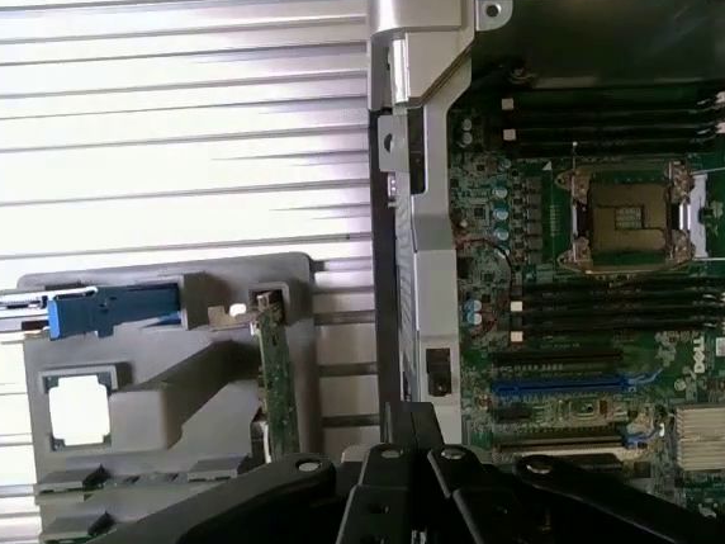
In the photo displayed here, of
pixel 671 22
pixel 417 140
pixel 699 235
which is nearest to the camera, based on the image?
pixel 417 140

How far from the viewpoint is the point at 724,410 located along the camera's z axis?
0.35 metres

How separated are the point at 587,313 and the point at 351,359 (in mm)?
173

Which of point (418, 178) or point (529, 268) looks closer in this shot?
point (418, 178)

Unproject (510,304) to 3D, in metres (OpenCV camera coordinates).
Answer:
(0.102, 0.023, 0.341)

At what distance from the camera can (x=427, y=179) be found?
215 millimetres

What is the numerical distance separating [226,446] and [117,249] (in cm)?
16.8

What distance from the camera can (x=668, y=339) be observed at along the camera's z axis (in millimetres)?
353

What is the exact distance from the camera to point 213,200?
0.37 metres

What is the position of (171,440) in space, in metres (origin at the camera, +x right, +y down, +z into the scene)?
(-0.089, 0.079, 0.233)

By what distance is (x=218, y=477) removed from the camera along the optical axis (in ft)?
1.17

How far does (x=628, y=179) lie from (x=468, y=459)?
0.31 m

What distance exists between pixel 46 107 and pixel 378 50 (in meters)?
0.29

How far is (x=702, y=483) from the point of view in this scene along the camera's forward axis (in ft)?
1.15

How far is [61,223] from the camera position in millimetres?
373

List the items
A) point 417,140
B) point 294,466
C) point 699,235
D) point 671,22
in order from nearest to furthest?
point 294,466, point 417,140, point 671,22, point 699,235

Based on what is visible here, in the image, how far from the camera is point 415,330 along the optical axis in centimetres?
20.6

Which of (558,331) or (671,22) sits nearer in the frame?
(671,22)

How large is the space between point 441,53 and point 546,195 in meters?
0.18

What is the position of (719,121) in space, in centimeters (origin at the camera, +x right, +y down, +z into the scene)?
(24.5, -10.4, 33.6)

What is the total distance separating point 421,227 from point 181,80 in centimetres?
25.6

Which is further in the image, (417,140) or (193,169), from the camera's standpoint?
(193,169)

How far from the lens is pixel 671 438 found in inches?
13.94
